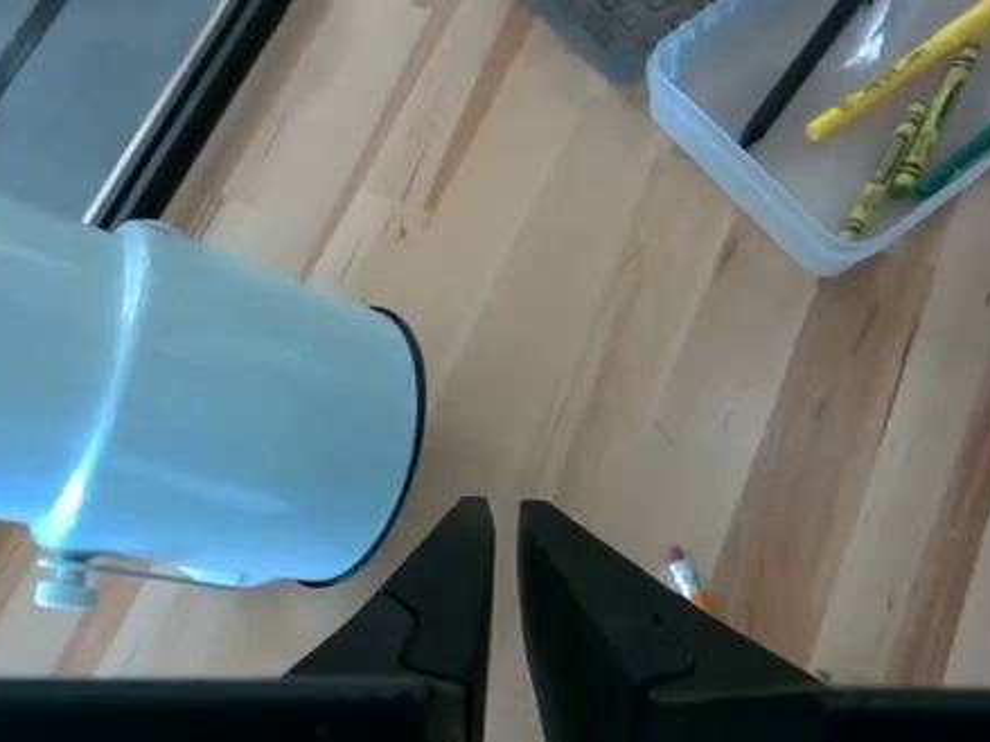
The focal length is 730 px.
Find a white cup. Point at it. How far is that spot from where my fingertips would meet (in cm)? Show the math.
Where the fingertips would meet: at (514, 543), depth ≈ 11.0 cm
White cup: at (127, 384), depth ≈ 19.1 cm
Ahead = object depth − fingertip depth = 19.1 − 11.0 = 8.1 cm
Right of the fingertips ≈ -9.4 cm
Down from the fingertips ≈ -2.7 cm
Total distance = √(ahead² + right² + down²) = √(8.1² + (-9.4)² + (-2.7)²) = 12.7 cm
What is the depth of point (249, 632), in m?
0.316
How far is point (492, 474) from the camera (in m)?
0.321
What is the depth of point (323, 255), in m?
0.369
